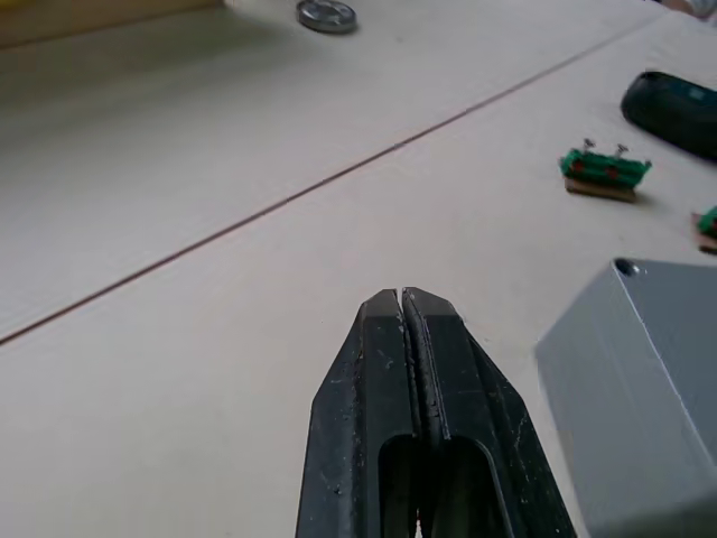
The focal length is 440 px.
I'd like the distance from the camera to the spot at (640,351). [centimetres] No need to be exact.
13 centimetres

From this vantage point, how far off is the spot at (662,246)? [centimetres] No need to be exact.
24 centimetres

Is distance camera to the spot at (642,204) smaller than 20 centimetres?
no

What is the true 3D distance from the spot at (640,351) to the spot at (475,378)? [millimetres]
91 millimetres

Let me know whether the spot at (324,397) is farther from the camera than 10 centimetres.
no

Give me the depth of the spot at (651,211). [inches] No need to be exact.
10 inches

